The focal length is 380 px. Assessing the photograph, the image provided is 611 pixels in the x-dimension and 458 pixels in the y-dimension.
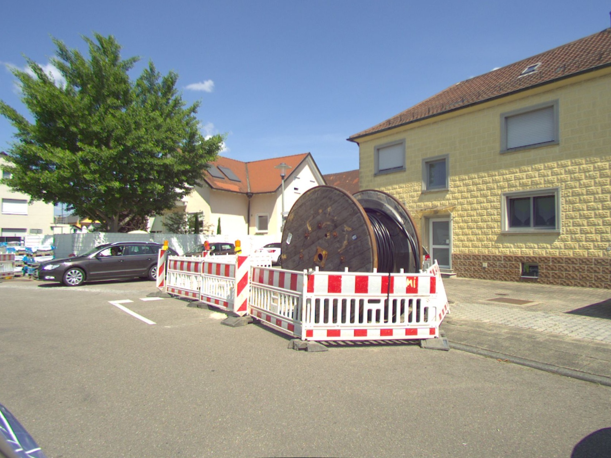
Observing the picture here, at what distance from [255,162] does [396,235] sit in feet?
94.5

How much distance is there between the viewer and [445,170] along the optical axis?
15928 mm

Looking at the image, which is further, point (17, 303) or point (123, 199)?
point (123, 199)

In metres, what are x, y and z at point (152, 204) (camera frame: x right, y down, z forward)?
(-8.26, -1.30, 20.55)

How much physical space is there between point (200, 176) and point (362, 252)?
1747 cm

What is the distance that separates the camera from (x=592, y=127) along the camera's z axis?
38.8 ft

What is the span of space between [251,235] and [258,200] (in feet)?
8.88

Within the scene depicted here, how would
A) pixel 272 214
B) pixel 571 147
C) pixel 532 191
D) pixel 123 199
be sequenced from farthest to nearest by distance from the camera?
pixel 272 214 → pixel 123 199 → pixel 532 191 → pixel 571 147

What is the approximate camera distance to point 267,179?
1179 inches

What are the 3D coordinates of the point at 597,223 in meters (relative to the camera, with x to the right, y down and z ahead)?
(8.96, -0.15, 11.73)

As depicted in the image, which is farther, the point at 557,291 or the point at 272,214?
the point at 272,214

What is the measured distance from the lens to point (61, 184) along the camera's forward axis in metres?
16.8

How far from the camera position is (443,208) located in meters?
14.8

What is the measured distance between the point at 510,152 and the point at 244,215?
1986 centimetres

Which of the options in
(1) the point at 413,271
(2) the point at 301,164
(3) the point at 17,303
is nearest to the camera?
(1) the point at 413,271

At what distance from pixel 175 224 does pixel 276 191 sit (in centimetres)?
746

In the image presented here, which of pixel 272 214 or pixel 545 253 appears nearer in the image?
pixel 545 253

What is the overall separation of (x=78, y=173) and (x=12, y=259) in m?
4.54

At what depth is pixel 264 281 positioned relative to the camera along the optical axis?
6.64 meters

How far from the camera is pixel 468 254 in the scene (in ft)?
48.8

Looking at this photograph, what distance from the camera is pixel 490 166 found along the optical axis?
1431 centimetres

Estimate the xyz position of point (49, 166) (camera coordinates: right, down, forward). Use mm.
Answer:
(-12968, -3074, 19248)

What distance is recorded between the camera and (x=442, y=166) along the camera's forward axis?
1731 cm
